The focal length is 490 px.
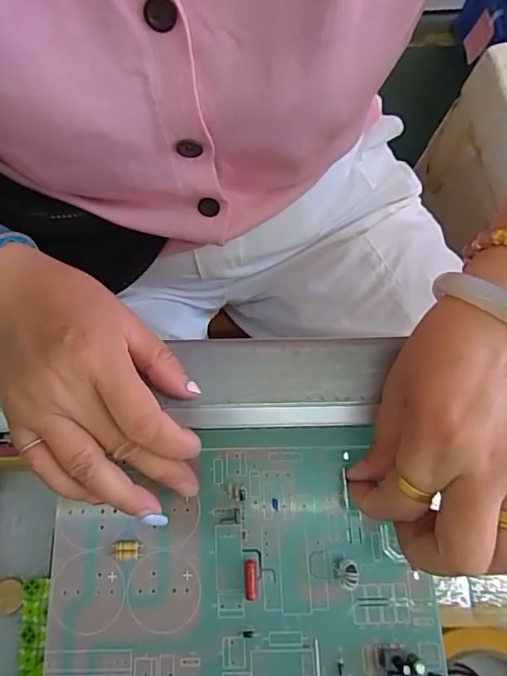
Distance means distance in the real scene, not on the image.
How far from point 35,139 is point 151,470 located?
0.18m

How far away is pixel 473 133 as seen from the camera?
68.9 cm

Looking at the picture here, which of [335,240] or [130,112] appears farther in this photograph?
[335,240]

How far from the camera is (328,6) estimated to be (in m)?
0.21

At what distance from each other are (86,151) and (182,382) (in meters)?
0.14

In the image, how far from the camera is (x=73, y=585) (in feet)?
0.78

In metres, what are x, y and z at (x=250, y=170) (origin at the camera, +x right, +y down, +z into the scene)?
(-0.003, -0.112, 0.320)

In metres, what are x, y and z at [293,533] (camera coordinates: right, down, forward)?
(0.019, 0.098, 0.253)

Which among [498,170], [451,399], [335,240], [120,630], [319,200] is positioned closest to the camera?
[451,399]

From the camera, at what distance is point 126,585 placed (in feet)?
0.79

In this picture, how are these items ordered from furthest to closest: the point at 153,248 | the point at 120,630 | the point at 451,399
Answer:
the point at 153,248, the point at 120,630, the point at 451,399

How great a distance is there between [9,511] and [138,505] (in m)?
0.14

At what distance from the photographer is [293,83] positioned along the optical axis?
0.23 meters

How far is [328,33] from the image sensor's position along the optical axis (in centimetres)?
21.5

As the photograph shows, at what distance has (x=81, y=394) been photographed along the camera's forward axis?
21.2 cm

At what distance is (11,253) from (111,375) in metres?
0.10

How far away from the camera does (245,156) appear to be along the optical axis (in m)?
0.30

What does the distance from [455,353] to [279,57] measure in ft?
0.52

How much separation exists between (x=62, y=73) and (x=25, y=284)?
4.06 inches

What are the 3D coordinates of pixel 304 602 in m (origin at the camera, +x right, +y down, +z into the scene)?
(0.023, 0.127, 0.244)

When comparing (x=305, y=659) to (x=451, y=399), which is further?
(x=305, y=659)

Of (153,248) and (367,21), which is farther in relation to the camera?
(153,248)

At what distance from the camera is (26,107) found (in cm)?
22.9
